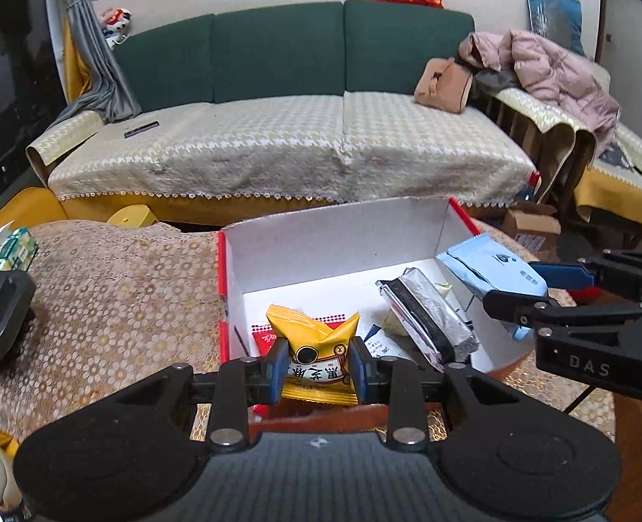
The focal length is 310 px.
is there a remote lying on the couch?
Yes, there is
Find the depth of the point at (114, 310). No need to be exact. Reply in plain English.
The depth of the point at (114, 310) is 37 centimetres.
dist the point at (114, 310) to the surface at (264, 64)? No need to be exact. Reply in plain English.
Taking depth into account, the point at (114, 310) and the surface at (264, 64) are 129 centimetres apart.
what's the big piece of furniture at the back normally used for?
Sitting or lounging on
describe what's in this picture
A black gripper reaches into an open white box with red edges holding several snack-style packets, on a patterned tablecloth in front of a sofa, with a second robot arm at the right holding a light blue packet.
